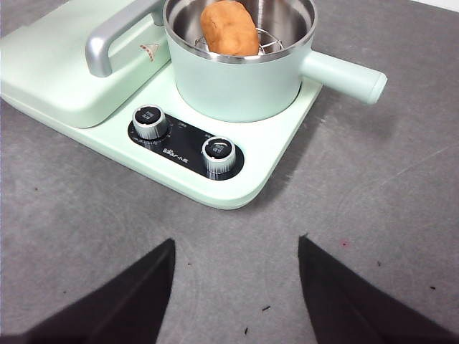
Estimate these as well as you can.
Say which of the mint-green steamer pot at (x=230, y=89) and the lid is closer to the gripper's fingertips. Answer: the mint-green steamer pot
I'm teleoperating. How do I nudge the gripper in its own frame to get to the chrome handle, in cm? Answer: left: 13.7 centimetres; up: 7.8 centimetres; forward: 25.4 centimetres
